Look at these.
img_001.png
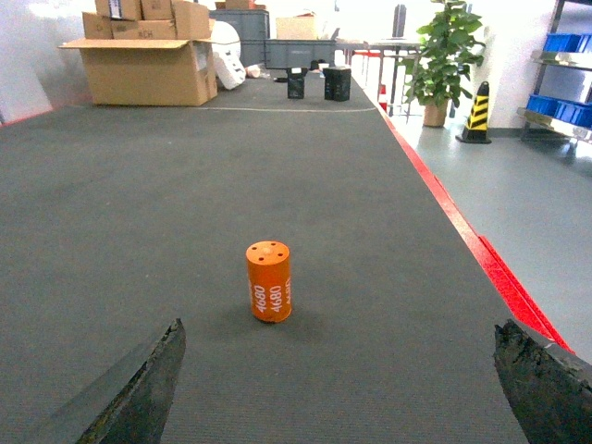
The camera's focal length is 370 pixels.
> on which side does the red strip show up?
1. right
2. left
1
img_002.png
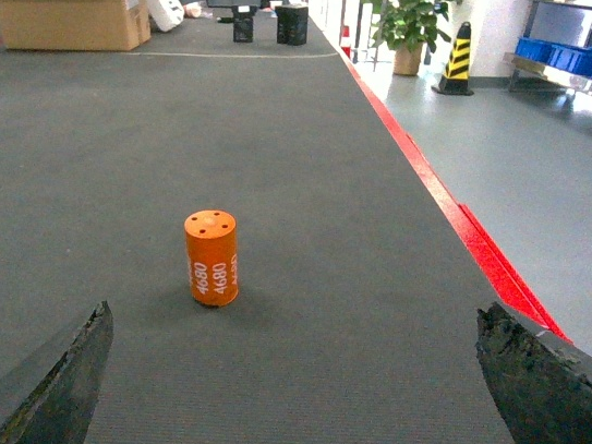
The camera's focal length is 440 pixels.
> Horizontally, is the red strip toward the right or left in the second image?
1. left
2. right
2
